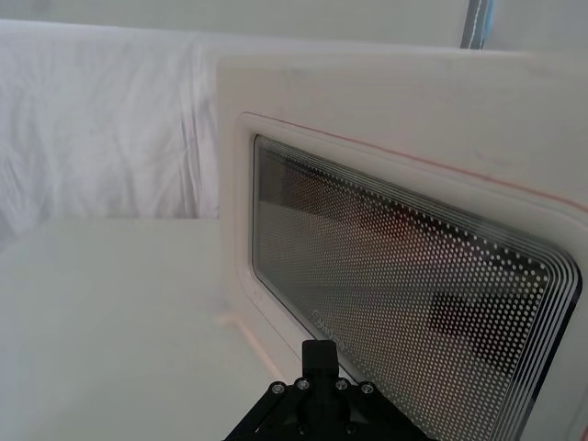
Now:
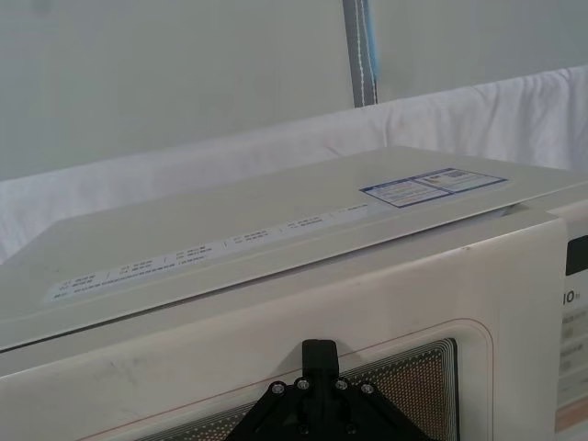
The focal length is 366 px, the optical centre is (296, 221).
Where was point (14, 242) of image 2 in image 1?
[201, 76]
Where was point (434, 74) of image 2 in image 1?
[537, 49]
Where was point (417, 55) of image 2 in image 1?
[528, 27]
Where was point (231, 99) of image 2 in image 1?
[360, 26]
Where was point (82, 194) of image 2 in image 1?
[254, 54]
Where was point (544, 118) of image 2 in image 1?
out of view
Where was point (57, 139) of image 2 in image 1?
[221, 23]
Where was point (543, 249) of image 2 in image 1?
out of view
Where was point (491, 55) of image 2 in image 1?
out of view
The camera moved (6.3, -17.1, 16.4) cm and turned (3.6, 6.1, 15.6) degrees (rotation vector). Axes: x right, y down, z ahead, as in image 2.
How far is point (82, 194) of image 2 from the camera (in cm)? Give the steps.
Same point in image 1: (254, 54)
Lens distortion: small
With the camera's turn undone = (254, 54) rotated by (-3.6, -6.1, -15.6) degrees = (175, 100)
Parallax in y = 100 - 194 = -94 px
Pixels from centre = 100 - 221 = -121 px
Depth = (focal length * move down - pixels from centre * move ahead) / parallax = (366 * (-17.1) - (-121) * 16.4) / (-94) = (-6258.6 - (-1984.4)) / (-94) = -4274.2 / (-94) = 45.5 cm
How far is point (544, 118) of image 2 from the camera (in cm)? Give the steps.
Same point in image 1: out of view, so can't triangulate
Depth by eye ~ 62.5 cm
